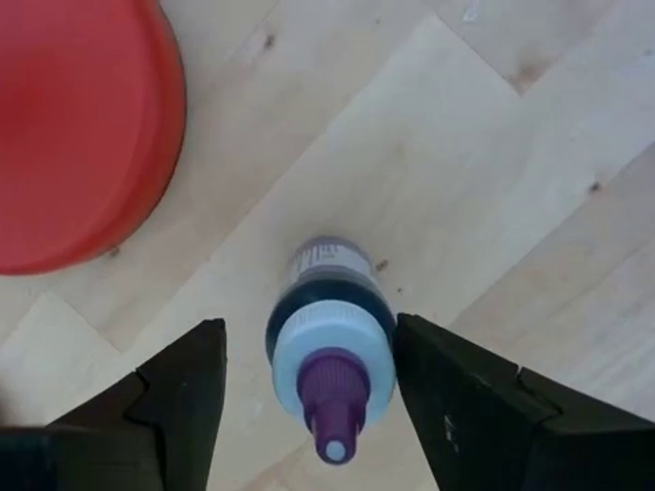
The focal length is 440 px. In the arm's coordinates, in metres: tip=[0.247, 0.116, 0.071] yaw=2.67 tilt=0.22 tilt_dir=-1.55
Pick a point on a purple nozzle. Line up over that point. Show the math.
Purple nozzle: at (333, 377)
Spot straight below the gripper: (306, 326)
Offset right in the picture: about 0.007 m
Offset up in the picture: about -0.004 m
Picture right, in the arm's axes = (cos(yaw), sin(yaw)) = (cos(2.67), sin(2.67)) = (-0.891, 0.454)
Picture up, in the arm's axes = (-sin(yaw), cos(yaw)) = (-0.454, -0.891)
Move = offset right * picture right + offset up * picture up = 0.007 * (-0.891, 0.454) + (-0.004) * (-0.454, -0.891) = (-0.004, 0.007) m
Goal = tip + move = (0.247, 0.116) + (-0.004, 0.007) = (0.243, 0.123) m
Length of the move = sqrt((-0.004)^2 + 0.007^2) = 0.008 m
Already lined up (within 0.02 m)? 0.008 < 0.02, so yes
